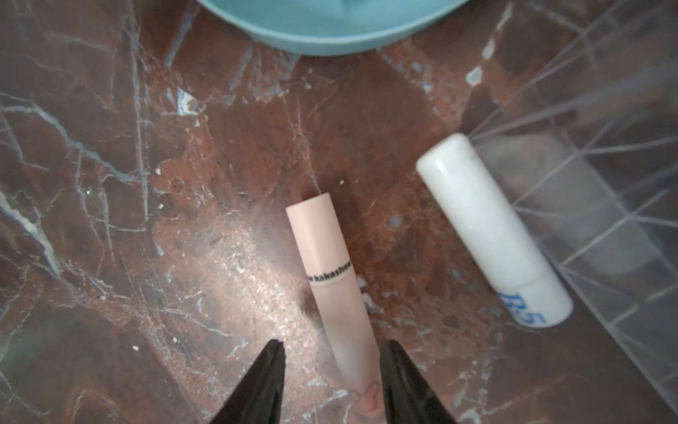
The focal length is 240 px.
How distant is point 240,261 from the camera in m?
0.11

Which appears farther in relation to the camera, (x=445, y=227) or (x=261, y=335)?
(x=261, y=335)

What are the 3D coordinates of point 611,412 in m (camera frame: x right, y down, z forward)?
(0.118, 0.078, 0.100)

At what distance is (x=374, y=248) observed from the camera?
4.07 inches

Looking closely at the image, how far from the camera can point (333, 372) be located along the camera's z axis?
0.377 feet

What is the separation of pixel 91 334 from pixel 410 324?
172 millimetres

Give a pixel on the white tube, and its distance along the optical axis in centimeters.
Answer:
[487,227], 8.0 centimeters

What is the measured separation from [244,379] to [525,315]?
96 mm

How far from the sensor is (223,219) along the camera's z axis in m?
0.11

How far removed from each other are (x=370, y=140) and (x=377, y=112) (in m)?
0.01

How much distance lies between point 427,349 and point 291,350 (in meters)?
0.06

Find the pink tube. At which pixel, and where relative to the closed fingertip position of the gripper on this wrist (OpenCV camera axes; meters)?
[327, 264], offset (-0.002, -0.033, -0.004)

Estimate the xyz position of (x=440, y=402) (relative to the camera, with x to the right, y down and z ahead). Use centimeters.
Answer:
(2.9, 4.7, 6.3)

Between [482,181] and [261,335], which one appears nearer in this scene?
[482,181]

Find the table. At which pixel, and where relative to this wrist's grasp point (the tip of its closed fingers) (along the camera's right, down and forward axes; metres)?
[109,205], offset (-0.112, -0.054, 0.025)

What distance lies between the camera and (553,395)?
102mm

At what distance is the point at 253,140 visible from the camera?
10.5 centimetres

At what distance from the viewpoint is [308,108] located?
0.10m

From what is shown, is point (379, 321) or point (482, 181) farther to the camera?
point (379, 321)

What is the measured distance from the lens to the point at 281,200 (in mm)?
107
